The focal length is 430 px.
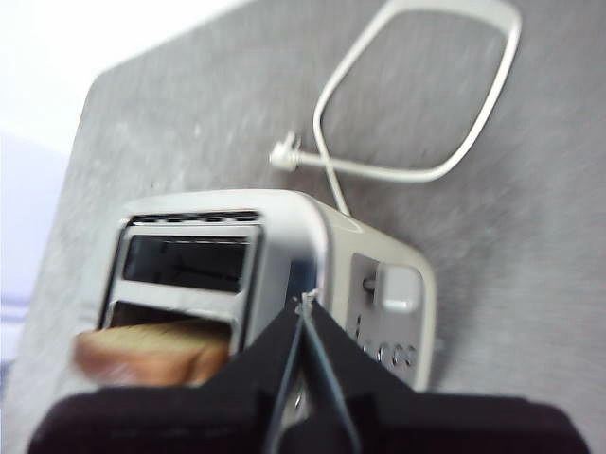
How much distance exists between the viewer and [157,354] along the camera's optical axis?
0.243 m

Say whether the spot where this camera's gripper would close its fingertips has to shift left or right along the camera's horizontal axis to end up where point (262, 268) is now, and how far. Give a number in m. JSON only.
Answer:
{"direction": "left", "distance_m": 0.028}

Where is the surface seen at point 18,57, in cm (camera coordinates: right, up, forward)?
(-61.3, 35.5, 89.5)

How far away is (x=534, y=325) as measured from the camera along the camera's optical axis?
12.69 inches

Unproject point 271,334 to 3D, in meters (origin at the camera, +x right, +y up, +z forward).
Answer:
(-0.009, -0.026, 0.103)

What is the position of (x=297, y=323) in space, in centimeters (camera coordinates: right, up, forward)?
(-0.3, -2.5, 11.0)

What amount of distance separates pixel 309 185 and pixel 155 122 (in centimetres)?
39.8

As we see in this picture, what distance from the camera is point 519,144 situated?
362 millimetres

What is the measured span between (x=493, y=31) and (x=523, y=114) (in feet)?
0.308

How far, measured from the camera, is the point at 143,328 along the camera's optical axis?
0.920ft

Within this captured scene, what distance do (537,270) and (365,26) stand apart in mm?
335

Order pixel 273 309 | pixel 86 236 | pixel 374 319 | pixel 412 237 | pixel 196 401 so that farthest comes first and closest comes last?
pixel 86 236
pixel 412 237
pixel 374 319
pixel 273 309
pixel 196 401

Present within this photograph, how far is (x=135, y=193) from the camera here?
73.9 centimetres

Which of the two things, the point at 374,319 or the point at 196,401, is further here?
the point at 374,319

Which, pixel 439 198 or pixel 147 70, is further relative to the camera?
pixel 147 70

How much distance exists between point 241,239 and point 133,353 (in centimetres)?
9.0

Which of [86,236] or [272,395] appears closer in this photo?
[272,395]

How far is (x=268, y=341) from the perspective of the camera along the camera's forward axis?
0.099 m

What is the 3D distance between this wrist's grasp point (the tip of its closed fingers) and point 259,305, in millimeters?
117

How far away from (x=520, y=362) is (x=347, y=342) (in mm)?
278

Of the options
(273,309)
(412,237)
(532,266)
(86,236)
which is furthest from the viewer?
(86,236)

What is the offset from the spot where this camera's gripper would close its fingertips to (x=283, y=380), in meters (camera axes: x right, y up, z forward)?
(-0.005, -0.005, -0.049)

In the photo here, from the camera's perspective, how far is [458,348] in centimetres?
35.0

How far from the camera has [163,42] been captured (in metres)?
0.813

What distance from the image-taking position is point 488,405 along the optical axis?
0.058 metres

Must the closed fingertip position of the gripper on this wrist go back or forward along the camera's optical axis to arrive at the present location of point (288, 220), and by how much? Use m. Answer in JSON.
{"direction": "forward", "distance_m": 0.115}

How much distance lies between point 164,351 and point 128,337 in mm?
32
